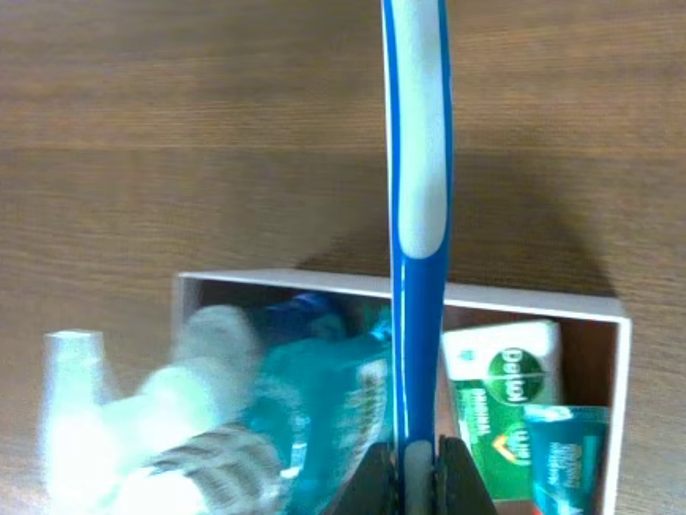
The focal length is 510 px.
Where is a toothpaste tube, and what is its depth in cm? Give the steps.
Pixel: (503, 357)
Edges: (501, 326), (501, 498)
Span in the image = 498 - 326 = 172 px
Physical span: about 8.5 cm
Distance from the camera = focal length * physical span / span in the image = 510 * 8.5 / 172 = 25.2 cm
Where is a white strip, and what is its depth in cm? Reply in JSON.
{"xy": [411, 40], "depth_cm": 7.6}
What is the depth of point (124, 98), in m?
0.37
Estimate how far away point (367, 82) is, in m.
0.30
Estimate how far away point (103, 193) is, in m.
0.38
